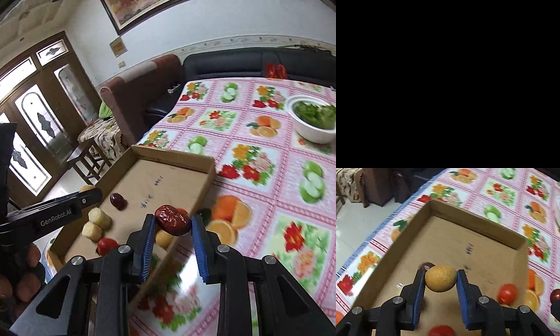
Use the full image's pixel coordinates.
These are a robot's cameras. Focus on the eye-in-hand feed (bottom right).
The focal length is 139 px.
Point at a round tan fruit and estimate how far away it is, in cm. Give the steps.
Pixel: (440, 277)
Edges: (424, 278), (456, 278)
Apparent size = 456 - 424 = 32 px
True size ~ 2.7 cm
Depth = focal length * true size / apparent size = 139 * 2.7 / 32 = 11.7 cm
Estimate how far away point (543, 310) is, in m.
0.175
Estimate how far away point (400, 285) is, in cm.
19.1
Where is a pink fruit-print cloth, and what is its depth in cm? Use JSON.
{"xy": [512, 185], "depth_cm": 37.4}
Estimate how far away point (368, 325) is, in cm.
6.4
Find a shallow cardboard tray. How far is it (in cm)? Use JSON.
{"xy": [478, 223], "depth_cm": 24.7}
